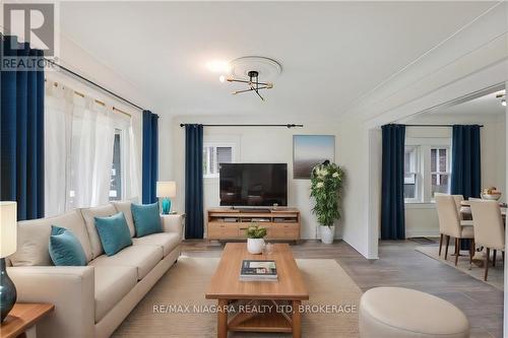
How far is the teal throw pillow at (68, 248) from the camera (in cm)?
200.8
